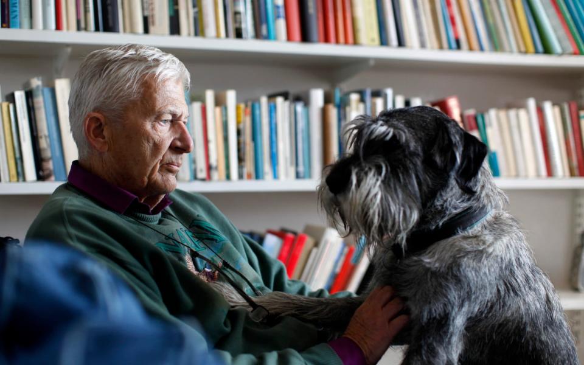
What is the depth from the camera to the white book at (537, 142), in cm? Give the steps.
Edge pixels: (530, 97), (542, 177)
Real size parallel to the image plane: about 34.5 cm
Size in the image = sqrt((542 - 530)^2 + (177 - 97)^2) = 81 px
Focal length: about 590 px
Depth = focal length * real size / size in the image = 590 * 34.5 / 81 = 251.3 cm
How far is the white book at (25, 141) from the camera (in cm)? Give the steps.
Edge pixels: (19, 90), (31, 181)
Real size parallel to the image plane: about 29.8 cm
Size in the image = sqrt((31 - 19)^2 + (181 - 90)^2) = 92 px
Depth = focal length * real size / size in the image = 590 * 29.8 / 92 = 191.1 cm
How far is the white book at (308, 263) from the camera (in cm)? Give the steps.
Edge pixels: (317, 247), (303, 282)
Real size parallel to the image plane: about 14.3 cm
Size in the image = sqrt((317 - 303)^2 + (282 - 247)^2) = 38 px
Depth = focal length * real size / size in the image = 590 * 14.3 / 38 = 222.0 cm
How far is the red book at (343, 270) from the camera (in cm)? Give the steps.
Edge pixels: (353, 246), (332, 294)
Real size parallel to the image plane: about 20.3 cm
Size in the image = sqrt((353 - 332)^2 + (294 - 246)^2) = 52 px
Depth = focal length * real size / size in the image = 590 * 20.3 / 52 = 230.3 cm
